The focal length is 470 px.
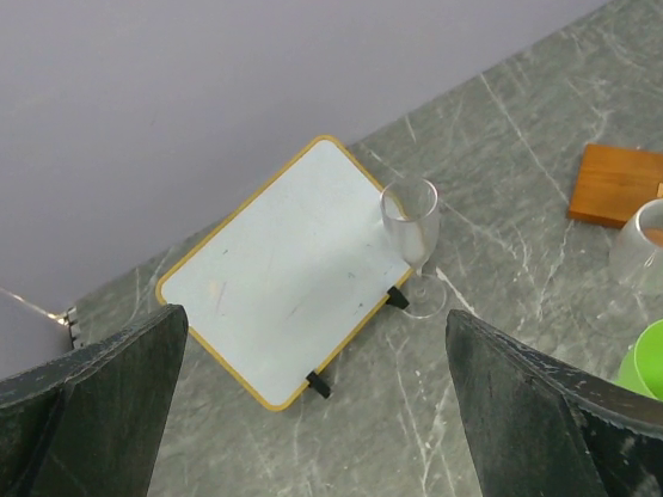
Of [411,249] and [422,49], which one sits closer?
[411,249]

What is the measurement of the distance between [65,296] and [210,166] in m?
0.318

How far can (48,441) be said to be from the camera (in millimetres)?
74

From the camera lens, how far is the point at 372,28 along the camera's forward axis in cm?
64.6

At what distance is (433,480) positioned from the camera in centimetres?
49.7

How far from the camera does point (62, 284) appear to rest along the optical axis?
2.321ft

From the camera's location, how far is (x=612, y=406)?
0.075 metres

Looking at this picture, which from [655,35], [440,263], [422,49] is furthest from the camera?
[655,35]

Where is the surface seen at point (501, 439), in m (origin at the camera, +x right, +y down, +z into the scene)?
(0.037, 0.042, 0.103)

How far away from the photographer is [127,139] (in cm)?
59.2

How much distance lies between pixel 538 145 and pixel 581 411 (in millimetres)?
706

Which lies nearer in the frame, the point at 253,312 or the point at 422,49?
the point at 253,312

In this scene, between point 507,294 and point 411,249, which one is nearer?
point 411,249

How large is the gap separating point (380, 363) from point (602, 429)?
52.6 cm

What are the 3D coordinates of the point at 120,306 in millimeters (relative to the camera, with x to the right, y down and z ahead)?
(-329, 90, 713)

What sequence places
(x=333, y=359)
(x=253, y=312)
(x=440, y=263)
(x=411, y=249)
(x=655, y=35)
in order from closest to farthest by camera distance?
(x=411, y=249) < (x=253, y=312) < (x=333, y=359) < (x=440, y=263) < (x=655, y=35)

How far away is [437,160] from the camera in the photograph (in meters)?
0.728

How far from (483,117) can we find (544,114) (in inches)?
3.53

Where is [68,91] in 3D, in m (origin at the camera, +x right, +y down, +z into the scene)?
(-0.296, -0.177, 0.517)

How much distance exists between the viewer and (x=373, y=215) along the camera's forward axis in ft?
2.003

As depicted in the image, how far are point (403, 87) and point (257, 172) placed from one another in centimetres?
26.8

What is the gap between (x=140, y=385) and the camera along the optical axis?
110 mm

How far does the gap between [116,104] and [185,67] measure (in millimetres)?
94
